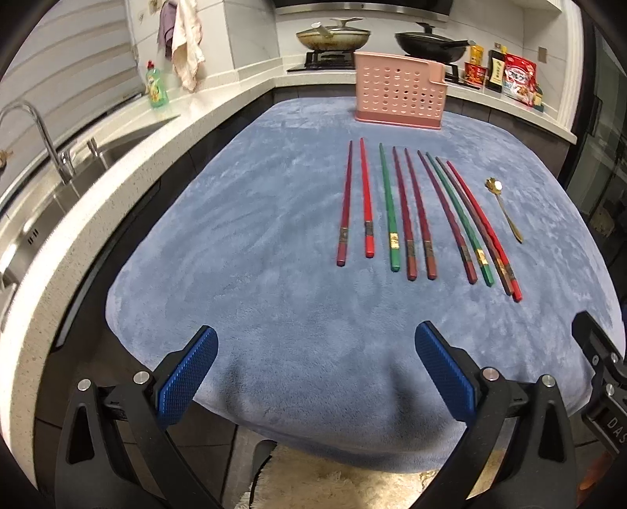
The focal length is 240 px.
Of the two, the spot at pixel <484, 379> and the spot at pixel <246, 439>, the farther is the spot at pixel <246, 439>.
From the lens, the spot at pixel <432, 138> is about 37.3 cm away.
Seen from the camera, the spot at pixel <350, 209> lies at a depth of 24.4 cm.
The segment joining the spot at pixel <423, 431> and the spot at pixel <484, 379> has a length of 8.7 cm.
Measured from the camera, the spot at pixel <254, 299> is 18.5 cm away.
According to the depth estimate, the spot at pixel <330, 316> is 17.2 cm from the camera.
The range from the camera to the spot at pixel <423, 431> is 11.2 cm.
